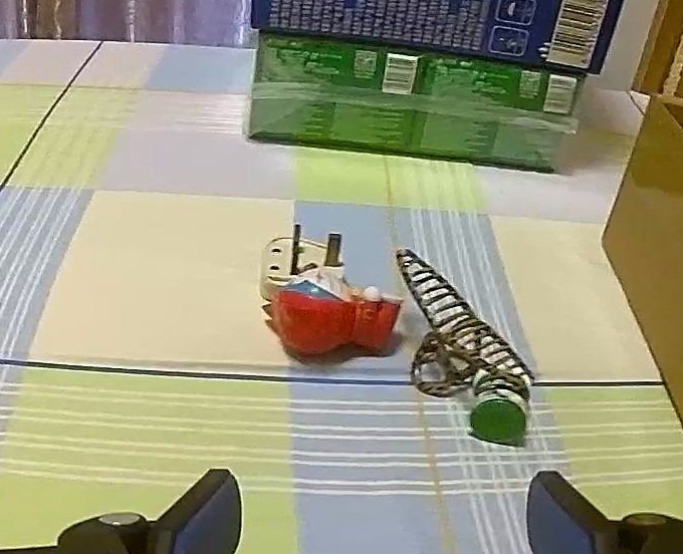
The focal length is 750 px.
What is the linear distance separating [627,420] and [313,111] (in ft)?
1.092

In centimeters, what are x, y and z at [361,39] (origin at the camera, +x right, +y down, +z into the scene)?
(1.3, -17.9, 54.6)

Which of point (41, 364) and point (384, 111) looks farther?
point (384, 111)

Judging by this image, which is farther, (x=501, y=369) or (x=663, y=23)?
(x=663, y=23)

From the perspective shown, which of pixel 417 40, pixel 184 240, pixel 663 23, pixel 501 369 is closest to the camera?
pixel 501 369

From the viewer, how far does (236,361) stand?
0.409 meters

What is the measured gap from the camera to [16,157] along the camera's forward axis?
54.3cm

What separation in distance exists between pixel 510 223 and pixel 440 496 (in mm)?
262

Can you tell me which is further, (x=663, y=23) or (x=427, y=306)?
(x=663, y=23)

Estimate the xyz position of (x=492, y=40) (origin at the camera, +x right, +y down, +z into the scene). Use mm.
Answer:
(114, -182, 548)

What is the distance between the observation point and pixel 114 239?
48.0 cm

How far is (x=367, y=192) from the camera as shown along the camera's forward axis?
0.563 metres

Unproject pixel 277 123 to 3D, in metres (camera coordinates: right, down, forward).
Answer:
(-0.051, -0.122, 0.589)

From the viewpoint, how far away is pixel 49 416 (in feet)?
1.181

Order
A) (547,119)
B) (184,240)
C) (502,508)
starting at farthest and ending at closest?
1. (547,119)
2. (184,240)
3. (502,508)

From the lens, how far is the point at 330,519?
336 mm

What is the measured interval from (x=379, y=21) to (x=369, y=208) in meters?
0.141

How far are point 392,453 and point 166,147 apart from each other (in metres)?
0.326

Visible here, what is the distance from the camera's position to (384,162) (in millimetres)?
598

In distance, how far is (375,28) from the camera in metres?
0.539

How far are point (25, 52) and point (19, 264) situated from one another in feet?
1.147

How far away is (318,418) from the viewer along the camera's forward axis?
1.261ft

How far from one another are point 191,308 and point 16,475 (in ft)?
0.490
